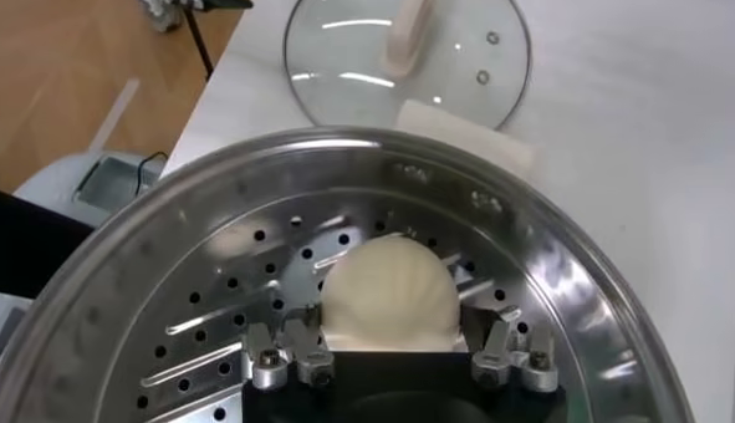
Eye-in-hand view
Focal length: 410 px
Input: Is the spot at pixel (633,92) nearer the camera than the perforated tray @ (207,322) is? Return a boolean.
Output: false
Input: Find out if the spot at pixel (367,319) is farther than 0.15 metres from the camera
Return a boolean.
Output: true
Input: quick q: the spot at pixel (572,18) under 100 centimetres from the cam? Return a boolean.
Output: true
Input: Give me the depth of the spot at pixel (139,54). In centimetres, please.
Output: 143.6
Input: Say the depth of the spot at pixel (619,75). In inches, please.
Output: 18.7
